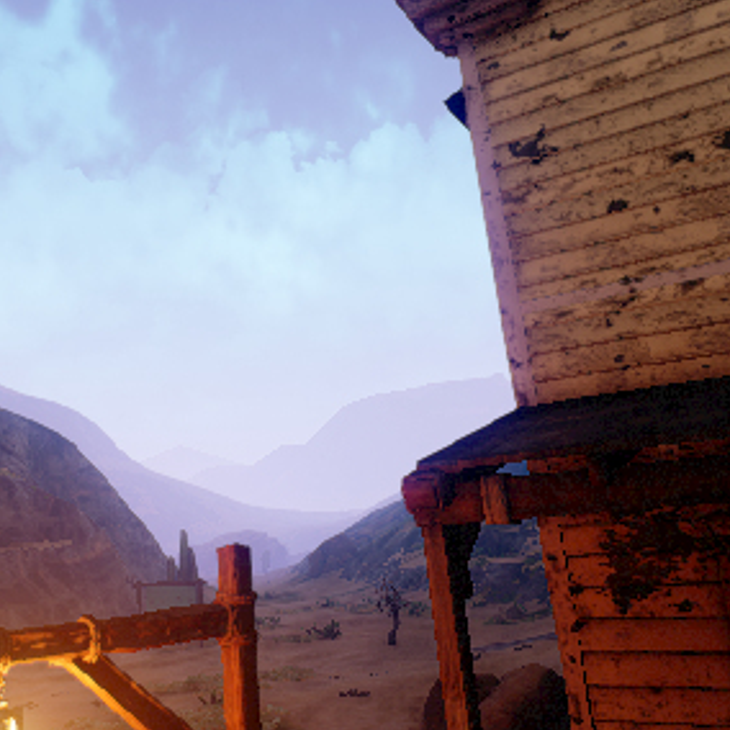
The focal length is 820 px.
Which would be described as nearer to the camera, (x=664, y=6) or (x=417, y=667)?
(x=664, y=6)

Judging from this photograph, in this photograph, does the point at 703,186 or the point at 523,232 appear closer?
the point at 703,186

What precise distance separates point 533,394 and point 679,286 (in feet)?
4.43

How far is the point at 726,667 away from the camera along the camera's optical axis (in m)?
6.04

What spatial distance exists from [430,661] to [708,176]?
19405 mm

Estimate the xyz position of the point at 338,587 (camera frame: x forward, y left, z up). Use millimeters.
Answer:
(55728, 2112, -13878)

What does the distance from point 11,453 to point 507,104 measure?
43855mm

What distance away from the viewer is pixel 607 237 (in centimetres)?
666

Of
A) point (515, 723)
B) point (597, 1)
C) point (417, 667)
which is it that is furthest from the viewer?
point (417, 667)

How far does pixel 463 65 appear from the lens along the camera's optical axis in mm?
7367

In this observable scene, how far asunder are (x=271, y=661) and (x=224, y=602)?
21954 millimetres

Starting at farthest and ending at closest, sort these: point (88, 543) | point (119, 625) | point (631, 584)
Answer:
point (88, 543), point (631, 584), point (119, 625)

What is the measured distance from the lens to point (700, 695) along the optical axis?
6.09m

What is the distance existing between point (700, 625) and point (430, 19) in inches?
209

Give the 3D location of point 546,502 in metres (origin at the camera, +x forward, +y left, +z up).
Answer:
(4.57, -0.91, -0.68)

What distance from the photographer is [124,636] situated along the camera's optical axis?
445cm

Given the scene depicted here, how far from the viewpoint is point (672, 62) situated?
657 cm

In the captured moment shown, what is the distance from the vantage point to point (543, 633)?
25341 millimetres

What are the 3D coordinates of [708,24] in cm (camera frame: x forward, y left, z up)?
(649, -266, 270)

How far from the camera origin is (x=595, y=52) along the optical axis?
22.5ft

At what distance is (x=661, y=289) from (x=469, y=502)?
2707 millimetres

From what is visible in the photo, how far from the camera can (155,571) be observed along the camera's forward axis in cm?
5493

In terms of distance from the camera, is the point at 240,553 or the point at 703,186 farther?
the point at 703,186
